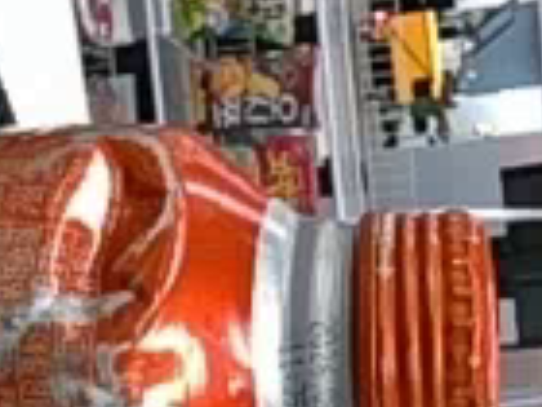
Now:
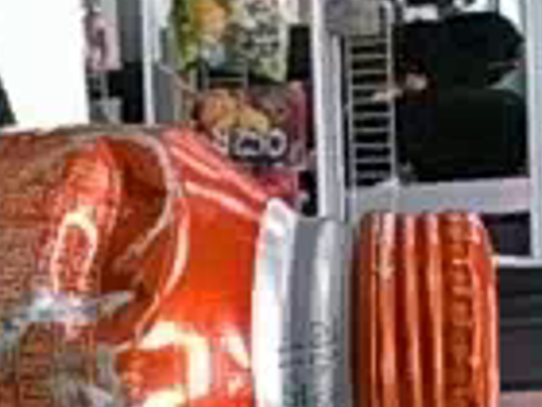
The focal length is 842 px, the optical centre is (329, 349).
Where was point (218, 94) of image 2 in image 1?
[226, 62]
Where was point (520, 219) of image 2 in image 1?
[540, 170]
